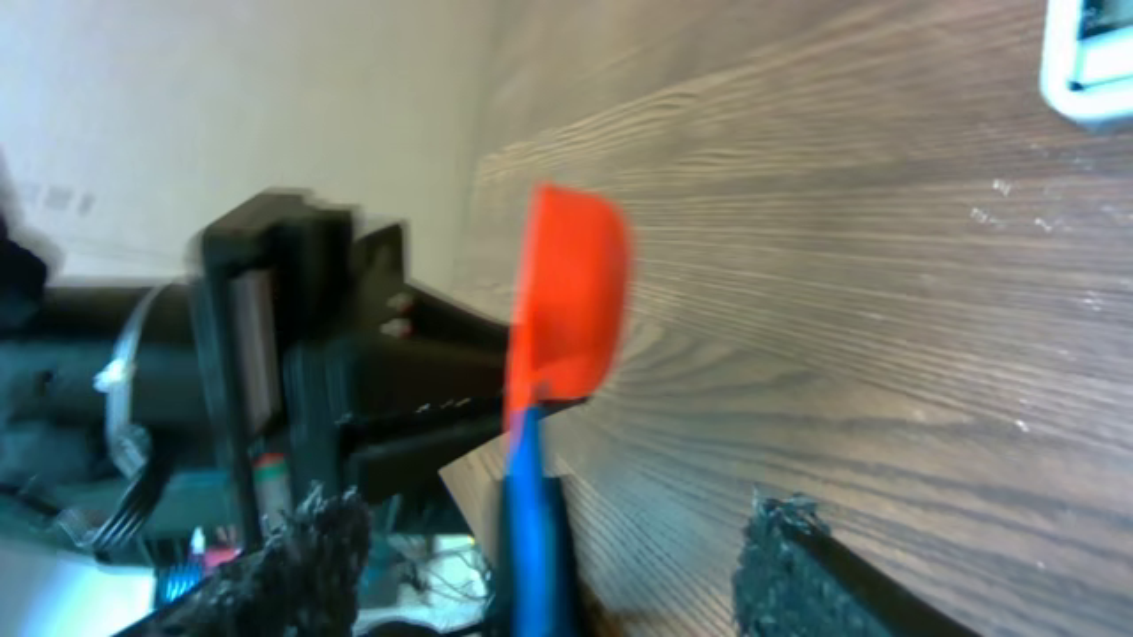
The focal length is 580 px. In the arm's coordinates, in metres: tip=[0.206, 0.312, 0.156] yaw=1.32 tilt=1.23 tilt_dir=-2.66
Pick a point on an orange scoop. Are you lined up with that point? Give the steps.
Orange scoop: at (576, 246)
Going straight down, the gripper lands at: (1059, 528)
Error right in the picture: about -0.023 m
Error up in the picture: about 0.065 m
Picture right, in the arm's axes = (cos(yaw), sin(yaw)) = (cos(1.32), sin(1.32)) = (0.248, 0.969)
Picture up, in the arm's axes = (-sin(yaw), cos(yaw)) = (-0.969, 0.248)
Move = error right * picture right + error up * picture up = -0.023 * (0.248, 0.969) + 0.065 * (-0.969, 0.248) = (-0.069, -0.006) m
New position = tip + move = (0.206, 0.312) + (-0.069, -0.006) = (0.137, 0.306) m
Distance to move = sqrt((-0.069)^2 + (-0.006)^2) = 0.069 m
Lined up (within 0.02 m)? 0.069 >= 0.02, so no
